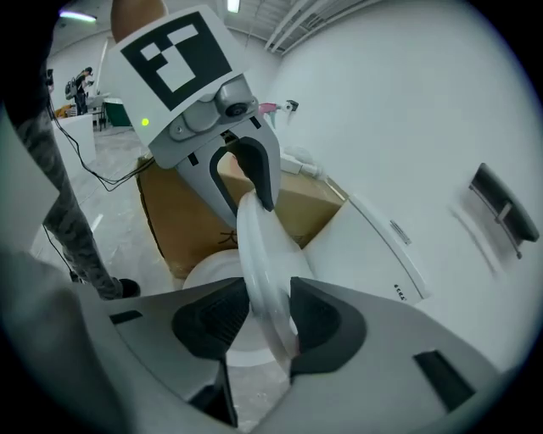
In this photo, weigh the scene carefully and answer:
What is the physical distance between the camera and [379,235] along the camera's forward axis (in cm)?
28.5

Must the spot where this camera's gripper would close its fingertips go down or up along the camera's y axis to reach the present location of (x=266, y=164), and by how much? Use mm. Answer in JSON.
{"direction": "up", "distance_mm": 110}

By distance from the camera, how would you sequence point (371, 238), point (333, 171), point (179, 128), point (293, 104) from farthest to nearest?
1. point (293, 104)
2. point (333, 171)
3. point (371, 238)
4. point (179, 128)

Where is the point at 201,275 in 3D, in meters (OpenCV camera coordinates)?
(-0.204, 0.181, 0.334)

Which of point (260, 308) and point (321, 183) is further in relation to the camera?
point (321, 183)

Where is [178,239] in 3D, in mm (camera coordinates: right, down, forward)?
(-323, 88, 393)

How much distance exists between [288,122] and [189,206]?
1.59m

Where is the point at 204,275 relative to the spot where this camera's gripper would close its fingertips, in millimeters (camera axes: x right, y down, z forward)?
(-186, 129, 228)

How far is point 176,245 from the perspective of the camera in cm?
41.1

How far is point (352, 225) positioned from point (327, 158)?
0.62m

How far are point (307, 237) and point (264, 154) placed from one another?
50.8cm

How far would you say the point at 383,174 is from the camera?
47.5 centimetres

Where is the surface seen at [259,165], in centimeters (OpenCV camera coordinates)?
(-1.3, -5.8, 14.5)

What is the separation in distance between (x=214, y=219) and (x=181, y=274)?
48.2cm

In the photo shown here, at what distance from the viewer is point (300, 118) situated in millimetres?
1151

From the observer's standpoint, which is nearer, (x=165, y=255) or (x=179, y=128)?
(x=179, y=128)

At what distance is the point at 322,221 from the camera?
51.5cm

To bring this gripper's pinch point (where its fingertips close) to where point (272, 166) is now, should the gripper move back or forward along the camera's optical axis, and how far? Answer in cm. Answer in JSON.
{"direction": "forward", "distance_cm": 4.0}

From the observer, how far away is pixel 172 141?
79 millimetres

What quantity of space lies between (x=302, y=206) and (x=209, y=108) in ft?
1.26

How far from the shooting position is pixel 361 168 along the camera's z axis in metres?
0.58

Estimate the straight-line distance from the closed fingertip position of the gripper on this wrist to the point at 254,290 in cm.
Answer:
2.1

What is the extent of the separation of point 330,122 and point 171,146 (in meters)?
1.08

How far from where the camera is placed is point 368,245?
0.31 m

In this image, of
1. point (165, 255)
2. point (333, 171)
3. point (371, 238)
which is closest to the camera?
point (371, 238)

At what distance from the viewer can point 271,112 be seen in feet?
1.12

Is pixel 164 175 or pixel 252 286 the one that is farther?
pixel 164 175
